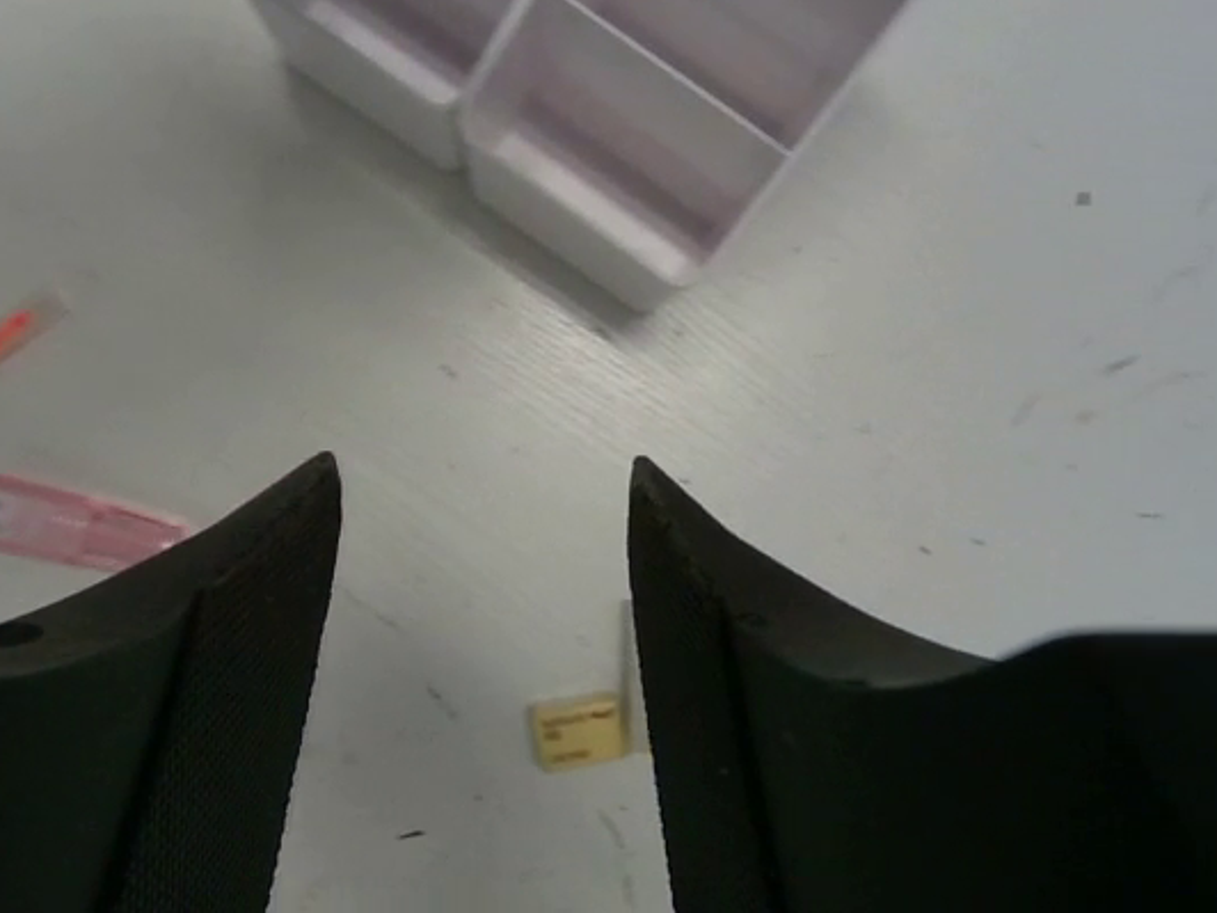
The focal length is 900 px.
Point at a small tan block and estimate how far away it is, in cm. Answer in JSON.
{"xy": [577, 731], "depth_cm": 32.8}
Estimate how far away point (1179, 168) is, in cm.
36.3
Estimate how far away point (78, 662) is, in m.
0.07
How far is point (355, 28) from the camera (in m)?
0.36
